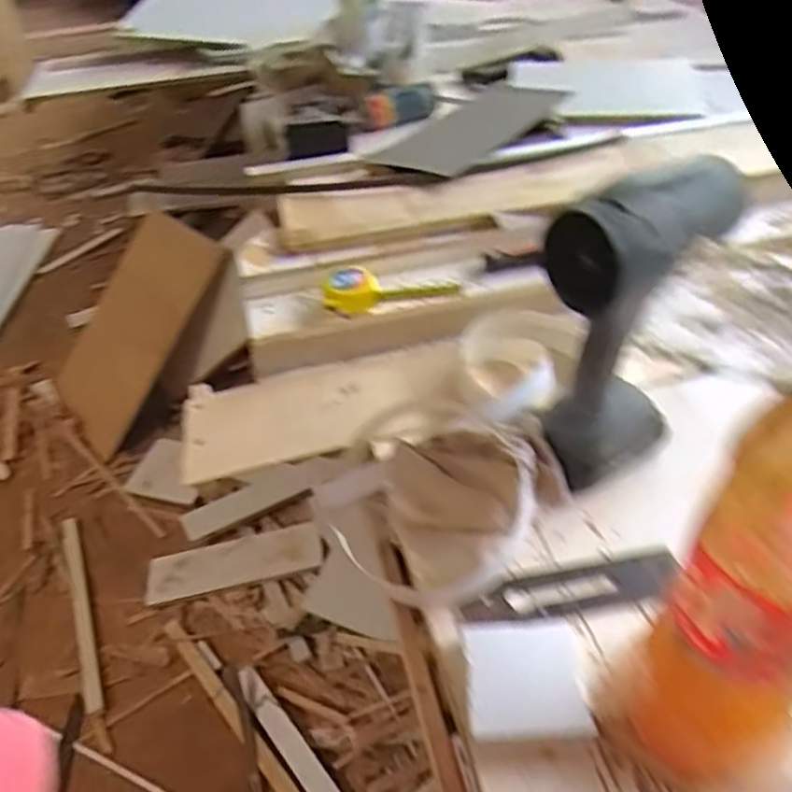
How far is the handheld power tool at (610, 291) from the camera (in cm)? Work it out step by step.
Edge pixels: (691, 159), (569, 490)
Actual size parallel to the image plane ≈ 29.2 cm
Size in the image = √((691 - 569)² + (490 - 159)²) = 353 px
Focal length ≈ 690 px
Distance = focal length × actual size / size in the image = 690 × 29.2 / 353 = 57.1 cm
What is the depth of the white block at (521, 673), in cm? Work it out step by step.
Edge pixels: (466, 683), (584, 683)
Actual size parallel to the image plane ≈ 8.1 cm
Size in the image = 584 - 466 = 118 px
Distance = focal length × actual size / size in the image = 690 × 8.1 / 118 = 47.4 cm
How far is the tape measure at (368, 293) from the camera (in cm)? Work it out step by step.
Edge pixels: (326, 308), (458, 282)
Actual size parallel to the image plane ≈ 15.9 cm
Size in the image = √((458 - 326)² + (308 - 282)²) = 135 px
Distance = focal length × actual size / size in the image = 690 × 15.9 / 135 = 81.3 cm
